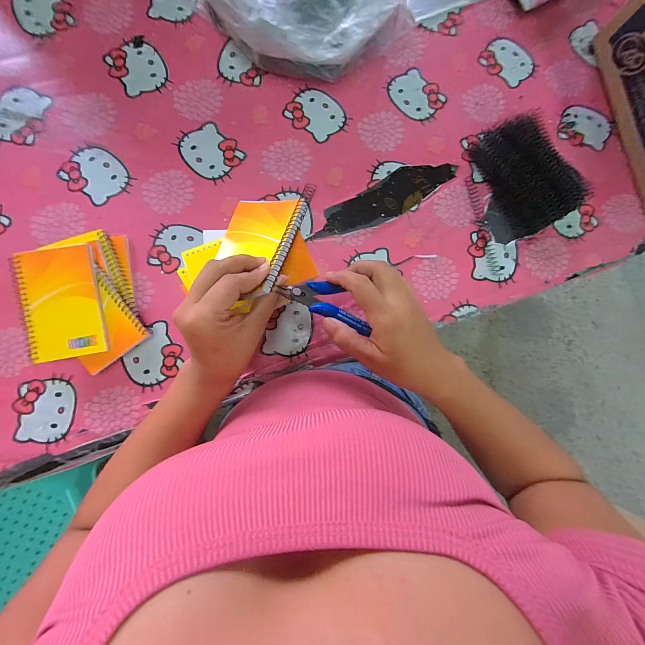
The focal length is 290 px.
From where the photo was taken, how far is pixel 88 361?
355 mm

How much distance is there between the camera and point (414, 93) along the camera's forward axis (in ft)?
1.474

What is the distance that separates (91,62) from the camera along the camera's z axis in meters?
0.416

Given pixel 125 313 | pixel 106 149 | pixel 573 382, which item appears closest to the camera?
pixel 125 313

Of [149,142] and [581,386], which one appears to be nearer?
[149,142]

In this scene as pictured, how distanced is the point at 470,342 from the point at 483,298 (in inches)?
41.11

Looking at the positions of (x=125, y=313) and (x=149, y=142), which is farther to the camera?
(x=149, y=142)

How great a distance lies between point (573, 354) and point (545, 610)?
1610 mm

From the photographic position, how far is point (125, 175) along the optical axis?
0.405 m

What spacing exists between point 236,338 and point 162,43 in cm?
48.4

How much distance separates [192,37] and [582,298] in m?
1.808

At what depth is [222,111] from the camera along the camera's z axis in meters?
0.424

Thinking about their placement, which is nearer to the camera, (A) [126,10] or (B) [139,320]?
(B) [139,320]

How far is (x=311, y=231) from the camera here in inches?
16.33

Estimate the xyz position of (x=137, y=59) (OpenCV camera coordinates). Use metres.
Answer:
(-0.267, -0.378, 0.422)

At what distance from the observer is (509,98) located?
0.459 metres

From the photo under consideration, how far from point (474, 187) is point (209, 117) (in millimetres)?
398

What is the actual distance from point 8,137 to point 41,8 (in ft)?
0.635

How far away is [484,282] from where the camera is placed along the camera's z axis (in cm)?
42.6

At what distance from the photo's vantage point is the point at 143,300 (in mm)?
391

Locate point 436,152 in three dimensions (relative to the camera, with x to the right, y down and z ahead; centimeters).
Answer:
(17.1, -25.5, 44.1)

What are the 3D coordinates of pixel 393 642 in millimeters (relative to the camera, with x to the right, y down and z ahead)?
(27, 123, 113)

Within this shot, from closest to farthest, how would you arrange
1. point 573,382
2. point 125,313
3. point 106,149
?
point 125,313 < point 106,149 < point 573,382
